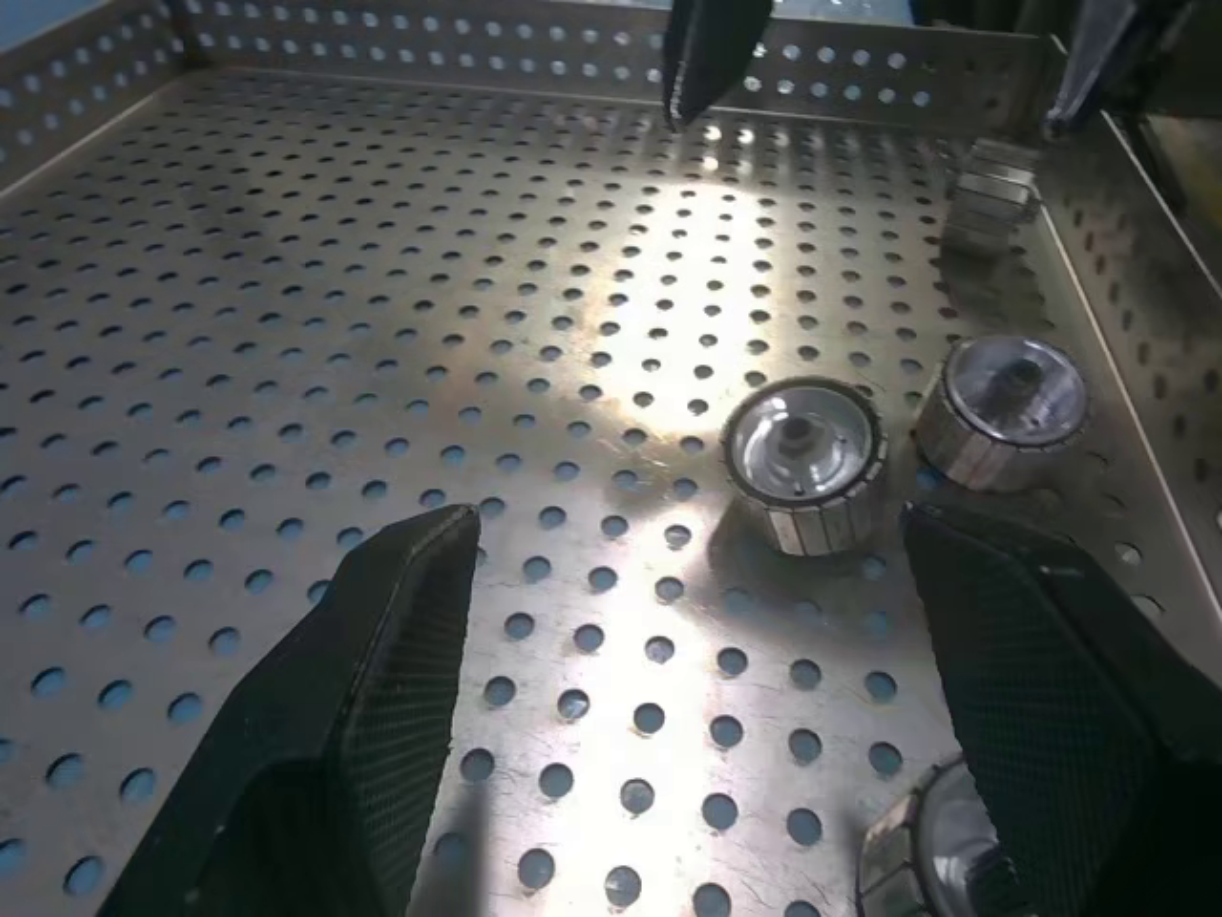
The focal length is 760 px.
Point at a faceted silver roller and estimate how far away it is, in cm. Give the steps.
Location: (804, 444)
Endpoints: (782, 381), (839, 549)
Size in the image = sqrt((839 - 782)^2 + (549 - 381)^2) = 177 px
True size ≈ 4.1 cm
Depth = focal length * true size / size in the image = 760 * 4.1 / 177 = 17.6 cm
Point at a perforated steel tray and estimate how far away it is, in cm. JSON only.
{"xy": [316, 306], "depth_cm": 23.8}
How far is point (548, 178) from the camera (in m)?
0.295
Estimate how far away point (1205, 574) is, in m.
0.171
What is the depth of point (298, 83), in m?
0.359
